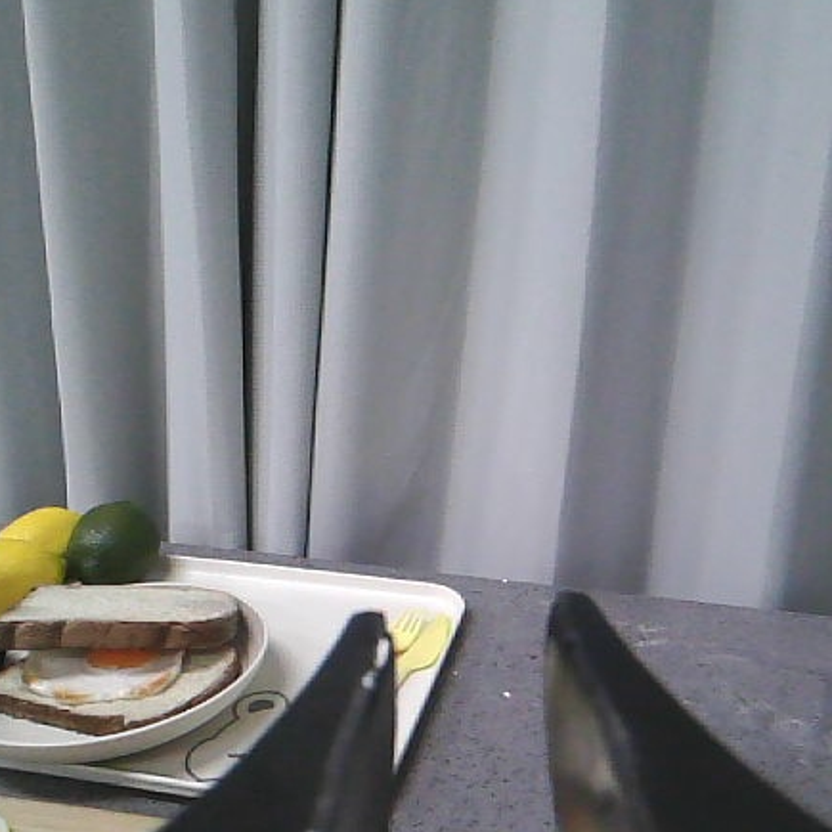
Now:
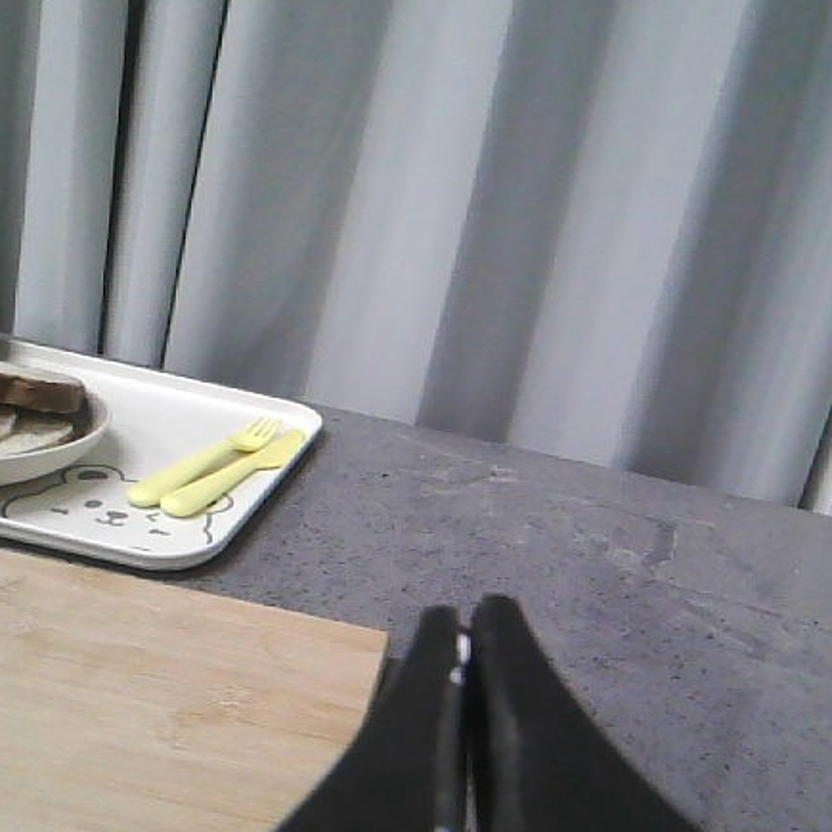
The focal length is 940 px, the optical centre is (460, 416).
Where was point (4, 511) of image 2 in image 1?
[188, 763]
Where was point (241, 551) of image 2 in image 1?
[409, 779]
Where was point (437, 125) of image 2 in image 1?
[537, 298]
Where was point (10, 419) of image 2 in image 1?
[178, 658]
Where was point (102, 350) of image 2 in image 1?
[250, 544]
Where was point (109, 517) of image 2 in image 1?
hidden
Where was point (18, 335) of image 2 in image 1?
[176, 543]
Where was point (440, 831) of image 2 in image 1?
on the gripper
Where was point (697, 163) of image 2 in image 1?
[805, 300]
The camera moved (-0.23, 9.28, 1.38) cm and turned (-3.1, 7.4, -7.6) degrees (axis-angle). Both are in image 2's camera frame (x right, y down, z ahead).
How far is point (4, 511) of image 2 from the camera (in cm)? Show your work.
In image 1: (188, 763)
Lens distortion: small
With the camera's turn undone = (188, 763) rotated by (3.1, -7.4, 7.6) degrees = (14, 674)
Shift in y = 674 - 511 = 163 px
Pixels from centre = 674 - 416 = 258 px
Depth = (focal length · move down - pixels from centre · move ahead) / shift = (940 · 9.28 - 258 · 1.38) / 163 = (8723.2 - 356.04) / 163 = 8367.16 / 163 = 51.3 cm
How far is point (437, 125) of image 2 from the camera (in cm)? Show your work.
In image 1: (537, 298)
Lens distortion: small
With the camera's turn undone = (537, 298) rotated by (3.1, -7.4, 7.6) degrees = (434, 250)
Shift in y = 250 - 125 = 125 px
Pixels from centre = 250 - 416 = -166 px
Depth = (focal length · move down - pixels from centre · move ahead) / shift = (940 · 9.28 - (-166) · 1.38) / 125 = (8723.2 - (-229.08)) / 125 = 8952.28 / 125 = 71.6 cm
